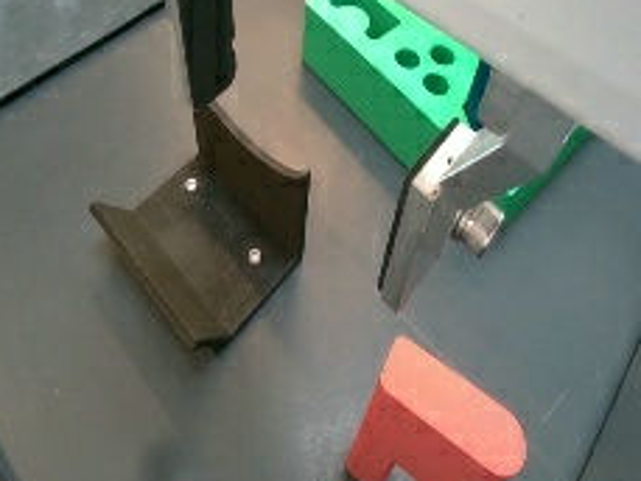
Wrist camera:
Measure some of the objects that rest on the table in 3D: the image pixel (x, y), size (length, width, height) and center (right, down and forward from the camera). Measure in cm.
1. black plastic bracket: [225, 230], [11.7, 10.4, 6.1], [-8.8, -0.7, 31.2] cm

